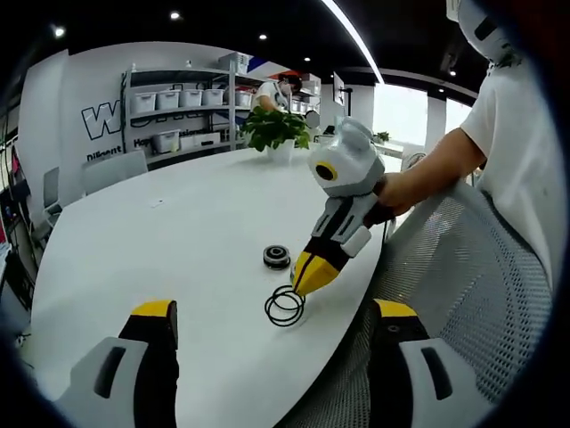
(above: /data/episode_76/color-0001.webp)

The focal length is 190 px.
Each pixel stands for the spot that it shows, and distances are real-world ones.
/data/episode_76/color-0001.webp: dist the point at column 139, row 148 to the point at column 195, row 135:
83.9 cm
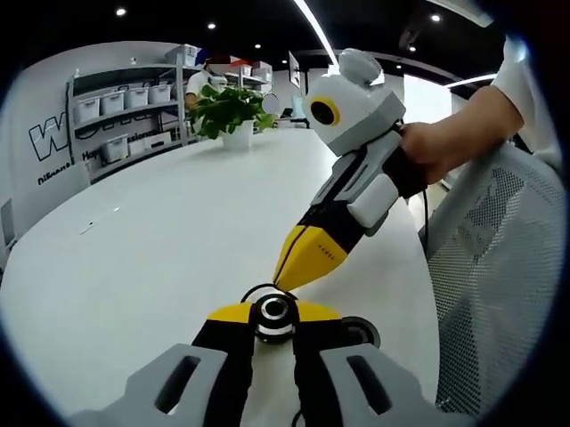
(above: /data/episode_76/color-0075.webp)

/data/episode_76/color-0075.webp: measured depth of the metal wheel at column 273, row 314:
12.3 cm
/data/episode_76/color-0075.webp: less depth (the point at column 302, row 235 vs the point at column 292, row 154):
the point at column 302, row 235
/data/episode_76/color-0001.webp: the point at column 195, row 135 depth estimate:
226.7 cm
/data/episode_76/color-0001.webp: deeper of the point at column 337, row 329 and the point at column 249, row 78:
the point at column 249, row 78
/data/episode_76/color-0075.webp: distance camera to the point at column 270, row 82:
371.9 cm
